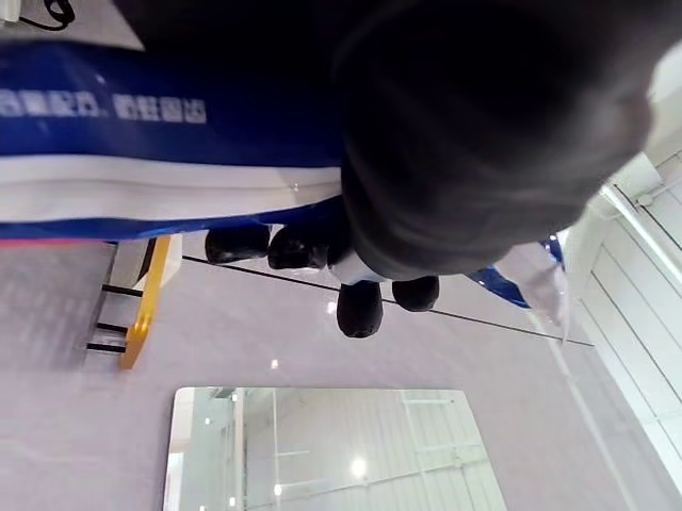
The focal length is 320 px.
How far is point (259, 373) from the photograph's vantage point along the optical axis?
0.465 metres

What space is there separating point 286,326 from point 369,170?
0.493 m

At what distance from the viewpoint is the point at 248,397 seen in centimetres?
43.6

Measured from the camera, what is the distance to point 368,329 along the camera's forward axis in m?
0.133

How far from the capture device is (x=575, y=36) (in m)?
0.045

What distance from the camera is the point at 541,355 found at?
936mm

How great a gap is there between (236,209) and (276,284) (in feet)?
1.636

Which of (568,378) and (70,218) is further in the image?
(568,378)

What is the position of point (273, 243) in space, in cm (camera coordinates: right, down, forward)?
(-2.9, -0.9, 12.4)

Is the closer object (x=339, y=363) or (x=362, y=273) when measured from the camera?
(x=362, y=273)

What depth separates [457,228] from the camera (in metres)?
0.076

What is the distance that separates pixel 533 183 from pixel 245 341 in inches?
18.76

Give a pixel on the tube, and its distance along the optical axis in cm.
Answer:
(159,161), 6.6 cm

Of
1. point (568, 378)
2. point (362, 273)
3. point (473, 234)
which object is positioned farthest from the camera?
point (568, 378)

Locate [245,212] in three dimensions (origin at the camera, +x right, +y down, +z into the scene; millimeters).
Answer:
(-28, -14, 87)

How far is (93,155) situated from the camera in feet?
0.201

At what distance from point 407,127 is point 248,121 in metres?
0.037

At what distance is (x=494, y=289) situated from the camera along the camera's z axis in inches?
5.45
